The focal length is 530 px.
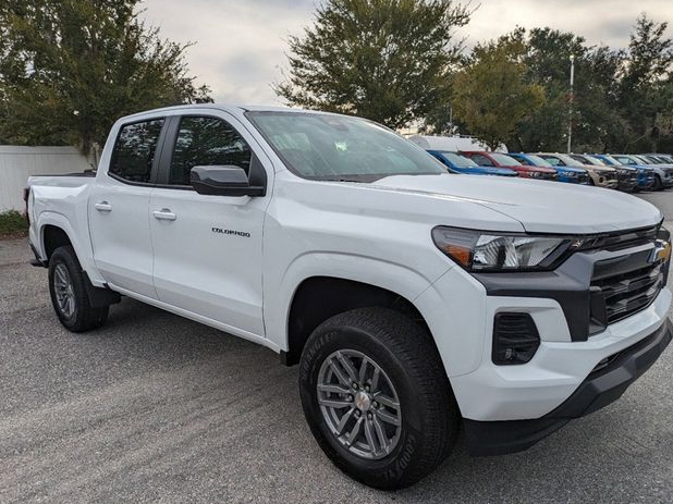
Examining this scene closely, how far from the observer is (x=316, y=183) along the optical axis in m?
2.78

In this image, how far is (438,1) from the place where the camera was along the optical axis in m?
16.1

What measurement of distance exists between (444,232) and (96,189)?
332cm

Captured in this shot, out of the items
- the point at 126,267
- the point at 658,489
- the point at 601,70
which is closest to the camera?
the point at 658,489

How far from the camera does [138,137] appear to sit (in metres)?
4.22

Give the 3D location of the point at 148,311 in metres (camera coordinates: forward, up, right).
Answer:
(5.54, -0.62, -1.95)

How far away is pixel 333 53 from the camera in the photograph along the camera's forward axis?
16.2m

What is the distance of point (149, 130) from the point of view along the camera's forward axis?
4.11 m

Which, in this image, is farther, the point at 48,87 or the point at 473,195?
the point at 48,87

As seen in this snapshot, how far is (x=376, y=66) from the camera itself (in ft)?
52.5

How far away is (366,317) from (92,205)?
9.76ft

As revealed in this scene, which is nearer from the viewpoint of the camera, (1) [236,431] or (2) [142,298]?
(1) [236,431]

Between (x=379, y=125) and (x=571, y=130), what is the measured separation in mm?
35428

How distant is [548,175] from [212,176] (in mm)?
15209

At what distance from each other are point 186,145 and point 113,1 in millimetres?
9773

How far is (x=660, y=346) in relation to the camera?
2.51 metres

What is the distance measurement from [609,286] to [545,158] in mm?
20025

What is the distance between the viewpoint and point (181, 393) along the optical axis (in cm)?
362

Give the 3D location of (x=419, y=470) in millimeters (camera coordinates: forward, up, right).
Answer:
(2329, -958, 365)

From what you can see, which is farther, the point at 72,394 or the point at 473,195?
the point at 72,394

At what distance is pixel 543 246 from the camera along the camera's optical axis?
82.5 inches

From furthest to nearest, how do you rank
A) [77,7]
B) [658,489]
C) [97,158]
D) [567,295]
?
1. [97,158]
2. [77,7]
3. [658,489]
4. [567,295]

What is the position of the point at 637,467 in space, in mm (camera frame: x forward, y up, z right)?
(2655, -1078, 1506)
